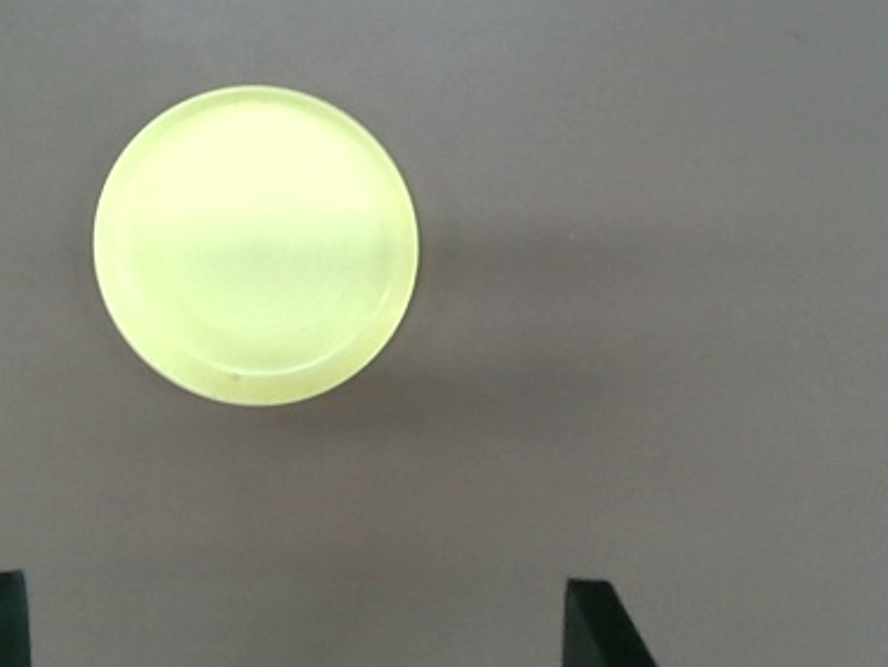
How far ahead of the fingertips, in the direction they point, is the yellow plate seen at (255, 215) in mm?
377 mm.
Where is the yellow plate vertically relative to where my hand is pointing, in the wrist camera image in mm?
Up: 45 mm.
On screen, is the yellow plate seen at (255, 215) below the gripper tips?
No.
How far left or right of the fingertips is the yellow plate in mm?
Left: 49 mm.
